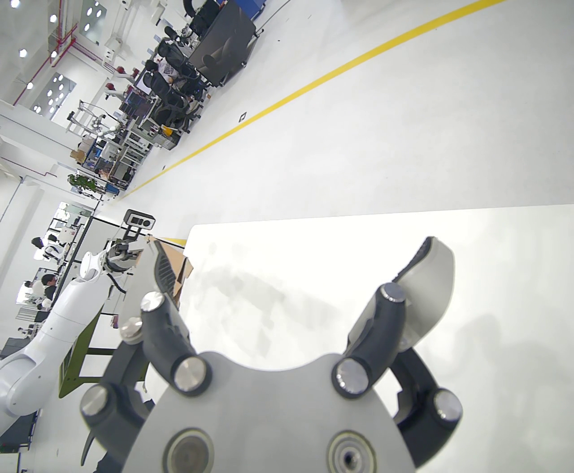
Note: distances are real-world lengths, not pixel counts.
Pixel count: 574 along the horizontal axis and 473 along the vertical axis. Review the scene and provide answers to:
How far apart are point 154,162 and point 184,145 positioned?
1.302 meters

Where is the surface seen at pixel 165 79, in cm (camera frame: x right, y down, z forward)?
(-168.7, -210.0, 300.5)

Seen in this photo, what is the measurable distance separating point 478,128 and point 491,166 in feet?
0.648

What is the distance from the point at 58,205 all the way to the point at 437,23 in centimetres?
752.8

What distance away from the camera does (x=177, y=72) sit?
2955 millimetres

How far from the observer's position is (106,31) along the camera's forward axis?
15.456 ft

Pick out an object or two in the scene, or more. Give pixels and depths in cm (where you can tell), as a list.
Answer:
- table (341, 242): 39.3 cm
- carton (176, 262)

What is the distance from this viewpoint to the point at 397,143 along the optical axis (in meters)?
1.073

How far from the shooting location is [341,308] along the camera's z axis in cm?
35.2

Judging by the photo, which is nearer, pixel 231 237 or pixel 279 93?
pixel 231 237

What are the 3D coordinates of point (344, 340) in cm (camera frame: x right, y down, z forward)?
(10.0, 18.6, 33.0)

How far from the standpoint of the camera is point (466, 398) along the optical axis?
0.212 metres

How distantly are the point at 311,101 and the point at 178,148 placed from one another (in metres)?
2.979

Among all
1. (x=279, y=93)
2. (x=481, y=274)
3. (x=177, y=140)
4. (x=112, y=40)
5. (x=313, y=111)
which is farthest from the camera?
(x=112, y=40)

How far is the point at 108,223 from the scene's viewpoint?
4.931 feet

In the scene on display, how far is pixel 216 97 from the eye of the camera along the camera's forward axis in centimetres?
350.2

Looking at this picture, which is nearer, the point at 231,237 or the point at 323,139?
the point at 231,237

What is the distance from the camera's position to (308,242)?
44.5cm
